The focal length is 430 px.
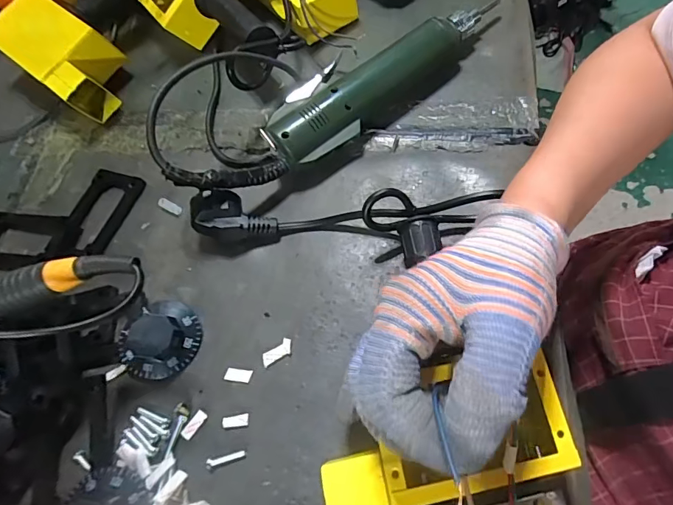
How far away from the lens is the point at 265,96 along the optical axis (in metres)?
0.396

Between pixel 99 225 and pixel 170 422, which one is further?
pixel 99 225

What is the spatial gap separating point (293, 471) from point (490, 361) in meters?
0.171

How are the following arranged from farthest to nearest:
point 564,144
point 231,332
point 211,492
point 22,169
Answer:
point 22,169 > point 231,332 > point 211,492 > point 564,144

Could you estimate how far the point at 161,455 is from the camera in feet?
0.966

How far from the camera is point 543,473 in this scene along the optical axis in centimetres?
21.5

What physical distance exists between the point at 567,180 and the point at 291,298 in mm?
198

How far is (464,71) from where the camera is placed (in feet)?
1.210

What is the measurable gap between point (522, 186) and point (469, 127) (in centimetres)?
14.5

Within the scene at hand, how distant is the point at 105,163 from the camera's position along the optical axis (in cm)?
39.3

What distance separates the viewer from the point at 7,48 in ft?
1.346

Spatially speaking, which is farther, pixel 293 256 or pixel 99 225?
pixel 99 225

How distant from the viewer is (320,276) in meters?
0.322

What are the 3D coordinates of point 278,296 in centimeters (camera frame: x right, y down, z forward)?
(-3.8, 2.9, 32.2)

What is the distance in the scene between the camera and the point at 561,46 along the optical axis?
4.069ft

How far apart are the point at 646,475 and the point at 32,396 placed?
1.342ft

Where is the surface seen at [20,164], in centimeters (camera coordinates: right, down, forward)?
(-26.8, -7.9, 41.6)

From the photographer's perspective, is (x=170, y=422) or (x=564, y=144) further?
(x=170, y=422)

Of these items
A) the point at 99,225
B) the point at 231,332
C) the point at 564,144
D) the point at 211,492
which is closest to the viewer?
the point at 564,144

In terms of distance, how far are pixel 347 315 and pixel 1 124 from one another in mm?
375

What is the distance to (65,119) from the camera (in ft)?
1.398

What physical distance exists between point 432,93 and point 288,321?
0.743 ft

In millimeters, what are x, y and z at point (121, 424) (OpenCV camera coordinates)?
(-129, 104, 306)
